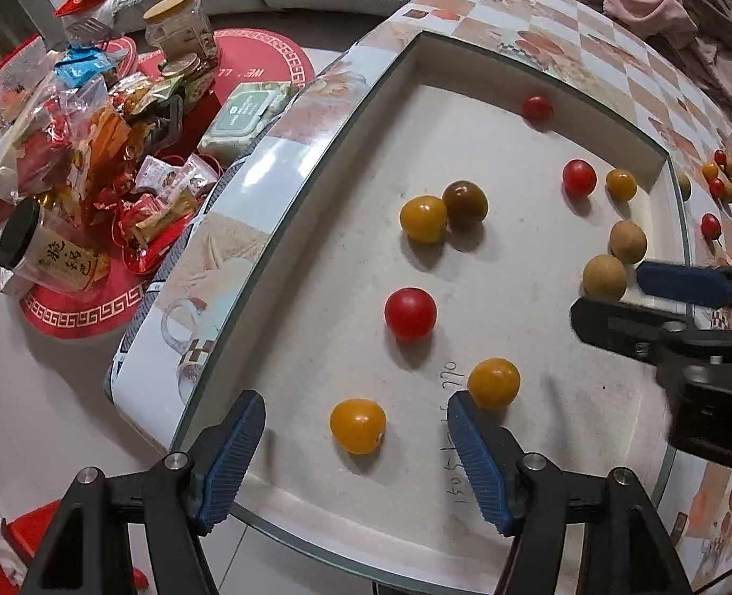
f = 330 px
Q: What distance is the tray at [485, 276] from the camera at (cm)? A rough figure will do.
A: 15
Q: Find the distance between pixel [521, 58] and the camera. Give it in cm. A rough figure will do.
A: 22
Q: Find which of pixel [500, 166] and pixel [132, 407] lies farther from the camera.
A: pixel [500, 166]
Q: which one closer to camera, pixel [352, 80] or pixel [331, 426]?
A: pixel [331, 426]
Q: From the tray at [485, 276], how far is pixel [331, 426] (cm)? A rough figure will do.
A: 10
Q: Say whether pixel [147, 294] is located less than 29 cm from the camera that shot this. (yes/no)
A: Yes
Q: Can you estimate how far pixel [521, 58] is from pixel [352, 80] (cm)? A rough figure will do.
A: 17
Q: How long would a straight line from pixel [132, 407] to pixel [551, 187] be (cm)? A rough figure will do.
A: 27
